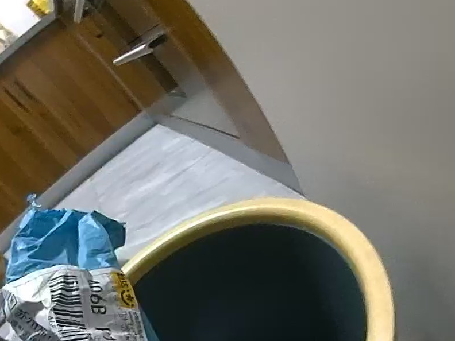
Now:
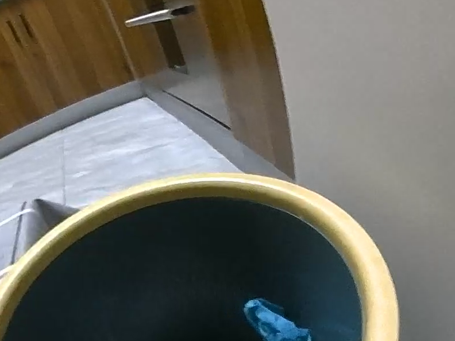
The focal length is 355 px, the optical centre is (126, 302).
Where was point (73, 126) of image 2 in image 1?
[99, 170]
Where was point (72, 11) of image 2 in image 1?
[61, 63]
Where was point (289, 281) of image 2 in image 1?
[314, 284]
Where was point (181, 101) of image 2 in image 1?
[189, 122]
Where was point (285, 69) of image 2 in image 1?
[255, 91]
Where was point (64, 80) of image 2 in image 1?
[76, 130]
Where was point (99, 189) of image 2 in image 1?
[139, 228]
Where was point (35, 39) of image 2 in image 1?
[37, 100]
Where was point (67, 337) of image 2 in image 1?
out of view
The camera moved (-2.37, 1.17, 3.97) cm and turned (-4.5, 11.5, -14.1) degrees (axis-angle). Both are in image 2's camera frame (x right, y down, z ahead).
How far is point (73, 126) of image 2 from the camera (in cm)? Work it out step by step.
Match in image 1: (99, 170)
Lens distortion: too large to triangulate
Estimated depth ≈ 155.2 cm
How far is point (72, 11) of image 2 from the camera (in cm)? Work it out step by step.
Match in image 1: (61, 63)
Lens distortion: too large to triangulate
Estimated depth ≈ 118.5 cm
